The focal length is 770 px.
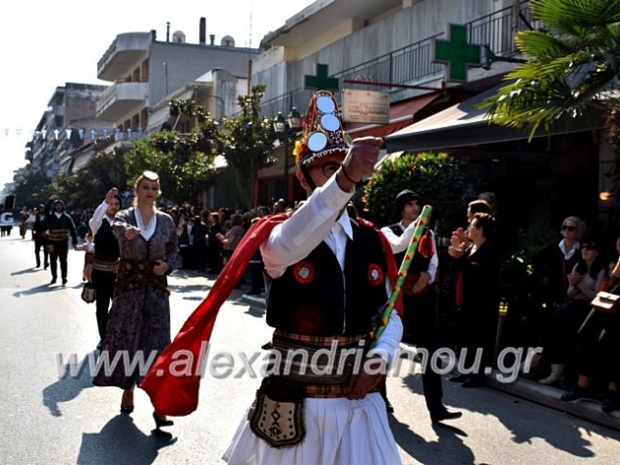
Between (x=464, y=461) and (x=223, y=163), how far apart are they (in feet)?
81.5

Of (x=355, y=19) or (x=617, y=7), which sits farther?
(x=355, y=19)

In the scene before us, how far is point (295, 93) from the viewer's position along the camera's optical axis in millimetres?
27448

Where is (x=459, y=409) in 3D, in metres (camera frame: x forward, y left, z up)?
(6.95, -1.35, -1.60)

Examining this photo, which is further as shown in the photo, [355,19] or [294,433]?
[355,19]

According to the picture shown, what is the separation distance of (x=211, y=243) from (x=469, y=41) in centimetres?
839

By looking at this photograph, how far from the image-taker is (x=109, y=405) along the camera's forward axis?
262 inches

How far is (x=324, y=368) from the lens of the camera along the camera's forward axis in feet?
9.73

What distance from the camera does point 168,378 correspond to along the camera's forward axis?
304 centimetres

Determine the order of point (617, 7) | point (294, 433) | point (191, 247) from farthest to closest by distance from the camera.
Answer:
1. point (191, 247)
2. point (617, 7)
3. point (294, 433)

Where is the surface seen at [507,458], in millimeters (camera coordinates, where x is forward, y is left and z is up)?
(5592, -1435, -1643)

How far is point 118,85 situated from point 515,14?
154ft

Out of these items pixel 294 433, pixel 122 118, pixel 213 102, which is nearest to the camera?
pixel 294 433

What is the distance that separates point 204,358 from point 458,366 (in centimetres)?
574

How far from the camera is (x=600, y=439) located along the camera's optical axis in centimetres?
617

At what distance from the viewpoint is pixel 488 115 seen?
28.5 ft

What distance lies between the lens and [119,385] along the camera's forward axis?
248 inches

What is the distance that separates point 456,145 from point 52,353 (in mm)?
6276

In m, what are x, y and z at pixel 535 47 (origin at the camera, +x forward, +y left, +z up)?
(8.21, -2.41, 1.97)

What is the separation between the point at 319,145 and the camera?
119 inches

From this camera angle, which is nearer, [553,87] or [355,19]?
[553,87]

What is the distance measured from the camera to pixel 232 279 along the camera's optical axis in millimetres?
3033

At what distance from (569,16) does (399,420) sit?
4356mm
